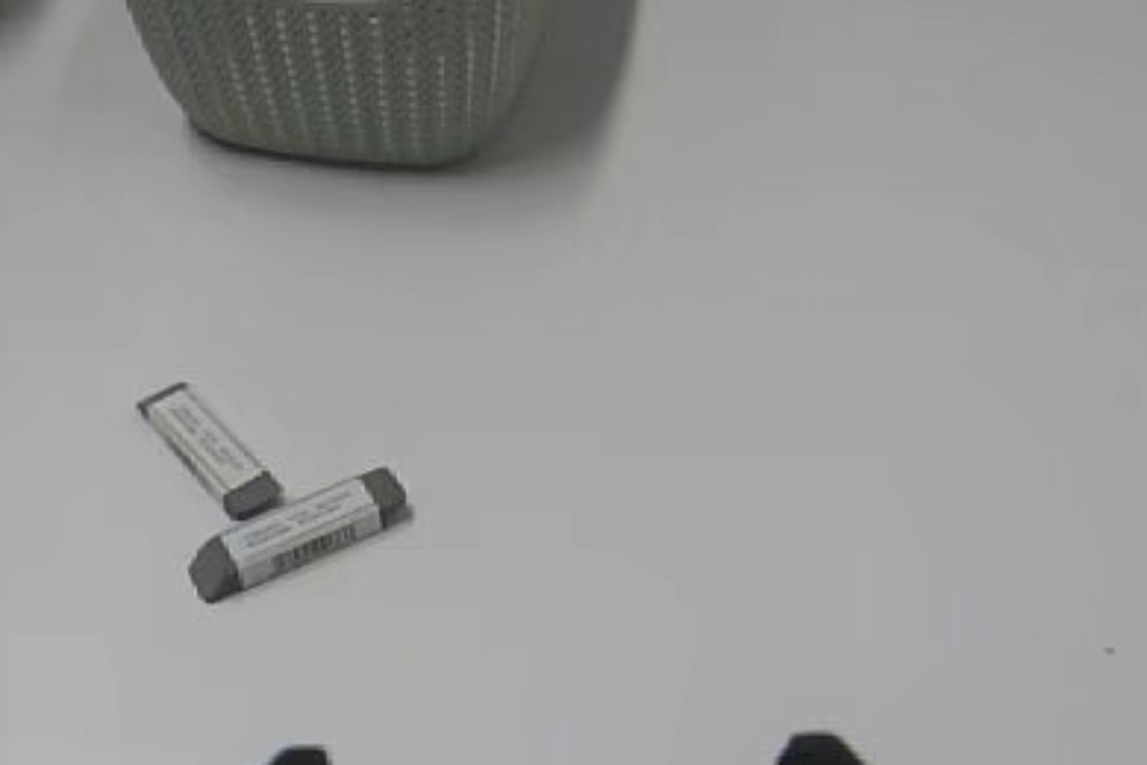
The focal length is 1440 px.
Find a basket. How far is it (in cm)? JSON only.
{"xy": [407, 75], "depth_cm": 48.7}
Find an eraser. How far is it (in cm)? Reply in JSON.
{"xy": [177, 413], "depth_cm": 44.1}
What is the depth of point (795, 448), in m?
0.452
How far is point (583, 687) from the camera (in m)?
0.395
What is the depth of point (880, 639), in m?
0.407
